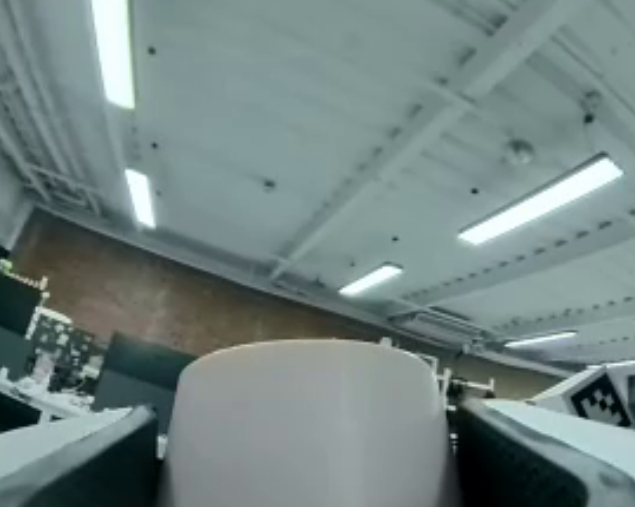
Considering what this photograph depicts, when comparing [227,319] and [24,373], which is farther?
[227,319]

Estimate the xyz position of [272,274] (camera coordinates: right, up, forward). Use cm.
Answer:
(-62.2, -30.1, 494.8)

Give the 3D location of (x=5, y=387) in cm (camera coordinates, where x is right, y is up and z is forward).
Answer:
(-160.5, -73.0, 143.7)

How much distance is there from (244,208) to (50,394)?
271.2 centimetres

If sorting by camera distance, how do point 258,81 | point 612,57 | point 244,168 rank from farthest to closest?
point 244,168 → point 258,81 → point 612,57

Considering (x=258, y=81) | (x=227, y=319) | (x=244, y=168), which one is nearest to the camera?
(x=258, y=81)

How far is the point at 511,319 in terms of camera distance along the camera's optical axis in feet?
18.005

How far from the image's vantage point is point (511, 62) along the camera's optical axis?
1.415m

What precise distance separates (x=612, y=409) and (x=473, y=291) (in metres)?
4.283

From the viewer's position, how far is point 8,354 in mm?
1537

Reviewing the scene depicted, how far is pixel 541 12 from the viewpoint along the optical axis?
3.838 feet

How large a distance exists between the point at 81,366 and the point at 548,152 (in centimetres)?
328.9

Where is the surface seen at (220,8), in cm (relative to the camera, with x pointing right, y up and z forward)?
(-52.1, 134.6, 166.2)

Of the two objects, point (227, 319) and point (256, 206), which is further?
point (227, 319)

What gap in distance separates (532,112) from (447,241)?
73.27 inches

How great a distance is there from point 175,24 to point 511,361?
6.524 m

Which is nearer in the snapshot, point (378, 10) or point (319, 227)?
point (378, 10)

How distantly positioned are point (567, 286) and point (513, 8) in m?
3.735

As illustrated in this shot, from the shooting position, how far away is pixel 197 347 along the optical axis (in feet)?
14.964

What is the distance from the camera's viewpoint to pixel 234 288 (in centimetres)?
502.4

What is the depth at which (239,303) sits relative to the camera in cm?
497.6

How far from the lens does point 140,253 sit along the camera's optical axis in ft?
15.296

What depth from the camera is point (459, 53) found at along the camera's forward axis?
1.652m
